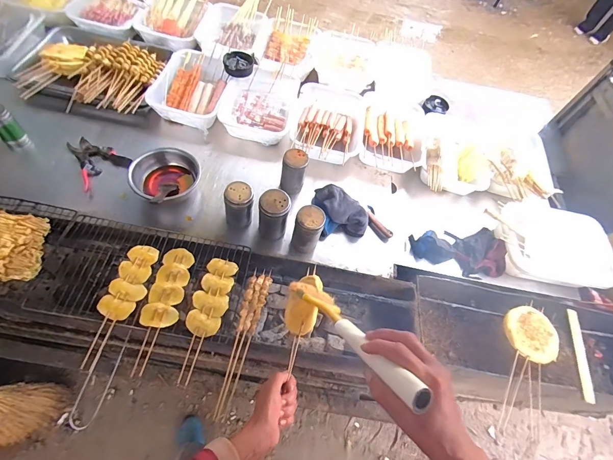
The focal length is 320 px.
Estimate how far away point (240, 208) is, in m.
0.722
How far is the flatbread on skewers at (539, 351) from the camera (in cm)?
68.6
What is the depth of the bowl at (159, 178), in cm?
78.2
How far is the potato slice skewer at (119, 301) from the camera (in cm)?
62.1
